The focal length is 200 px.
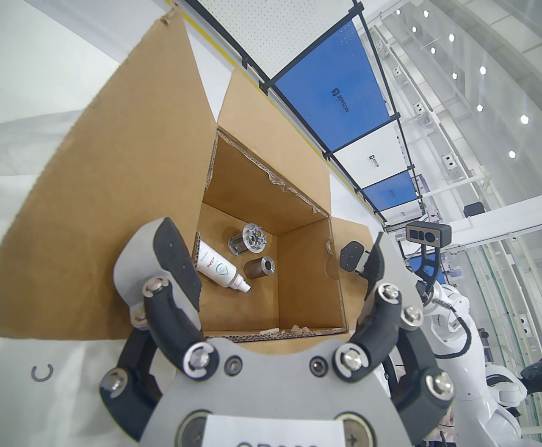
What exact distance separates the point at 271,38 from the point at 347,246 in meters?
2.319

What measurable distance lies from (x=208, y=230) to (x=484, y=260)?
7.576m

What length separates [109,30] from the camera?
994 mm

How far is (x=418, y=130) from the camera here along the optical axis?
533.4 cm

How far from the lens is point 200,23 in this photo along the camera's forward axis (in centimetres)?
164.2

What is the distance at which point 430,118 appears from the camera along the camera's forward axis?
514.1 cm

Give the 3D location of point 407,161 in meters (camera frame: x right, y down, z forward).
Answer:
(2.205, -1.052, 3.329)

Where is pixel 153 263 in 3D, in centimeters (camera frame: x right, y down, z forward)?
(-4.9, 1.6, 8.0)

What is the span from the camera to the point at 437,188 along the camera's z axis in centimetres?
535.6

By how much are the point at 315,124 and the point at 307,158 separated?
267.4cm

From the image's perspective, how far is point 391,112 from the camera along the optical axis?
8.349 feet

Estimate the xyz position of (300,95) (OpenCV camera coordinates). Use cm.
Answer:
(28.7, -153.2, 235.8)

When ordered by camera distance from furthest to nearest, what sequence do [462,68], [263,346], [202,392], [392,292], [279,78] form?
1. [462,68]
2. [279,78]
3. [263,346]
4. [392,292]
5. [202,392]

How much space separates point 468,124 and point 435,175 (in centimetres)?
162.7

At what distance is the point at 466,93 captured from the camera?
15.783ft

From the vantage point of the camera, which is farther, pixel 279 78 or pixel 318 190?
pixel 279 78

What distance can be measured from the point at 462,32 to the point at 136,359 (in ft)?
23.806

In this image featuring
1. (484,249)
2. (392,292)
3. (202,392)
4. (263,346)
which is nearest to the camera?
(202,392)

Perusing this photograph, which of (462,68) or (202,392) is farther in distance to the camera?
(462,68)

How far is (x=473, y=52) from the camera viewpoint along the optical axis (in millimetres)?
3946

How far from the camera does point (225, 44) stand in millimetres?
1836

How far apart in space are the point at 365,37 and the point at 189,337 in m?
2.788

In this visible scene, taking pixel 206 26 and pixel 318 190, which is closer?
pixel 318 190
